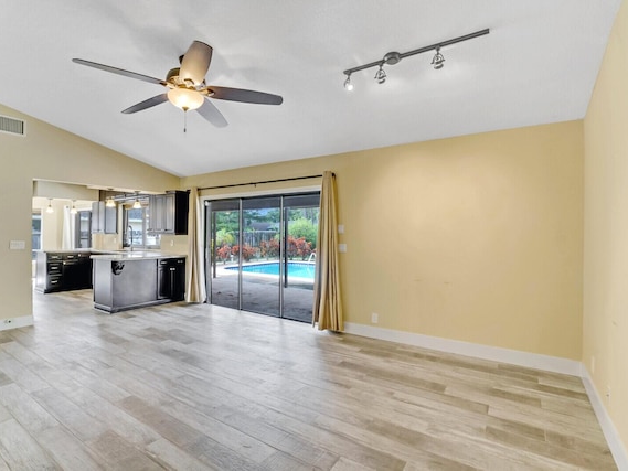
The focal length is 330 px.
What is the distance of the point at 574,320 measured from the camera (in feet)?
11.5

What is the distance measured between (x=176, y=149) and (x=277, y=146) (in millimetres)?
1984

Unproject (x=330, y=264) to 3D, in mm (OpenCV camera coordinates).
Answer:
(238, 424, 4938)

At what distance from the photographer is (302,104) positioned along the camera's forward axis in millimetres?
3853

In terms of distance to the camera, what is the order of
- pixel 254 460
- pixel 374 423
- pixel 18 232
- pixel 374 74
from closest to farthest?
pixel 254 460 < pixel 374 423 < pixel 374 74 < pixel 18 232

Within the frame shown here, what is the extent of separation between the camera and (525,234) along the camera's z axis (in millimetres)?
3727

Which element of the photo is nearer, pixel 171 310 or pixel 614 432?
pixel 614 432

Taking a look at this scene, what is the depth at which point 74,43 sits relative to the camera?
3178 millimetres

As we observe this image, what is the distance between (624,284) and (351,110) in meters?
2.88

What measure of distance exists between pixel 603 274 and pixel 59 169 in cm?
712

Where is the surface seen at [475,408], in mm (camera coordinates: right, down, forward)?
(1331, 1436, 2808)

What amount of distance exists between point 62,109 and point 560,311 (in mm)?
6821

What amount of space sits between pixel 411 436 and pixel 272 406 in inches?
43.3

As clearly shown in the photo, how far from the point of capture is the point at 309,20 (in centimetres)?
258

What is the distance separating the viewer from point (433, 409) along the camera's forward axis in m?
2.77

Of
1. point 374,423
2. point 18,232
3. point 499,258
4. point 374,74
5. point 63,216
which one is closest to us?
point 374,423

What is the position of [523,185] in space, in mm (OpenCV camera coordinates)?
(2295, -546, 3736)

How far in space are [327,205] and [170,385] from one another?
3.09 m

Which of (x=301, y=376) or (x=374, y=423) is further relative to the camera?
(x=301, y=376)

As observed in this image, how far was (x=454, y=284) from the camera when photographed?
4.12 meters

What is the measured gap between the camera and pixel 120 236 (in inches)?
343

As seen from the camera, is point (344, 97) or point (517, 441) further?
point (344, 97)

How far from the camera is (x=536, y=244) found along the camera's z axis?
368cm
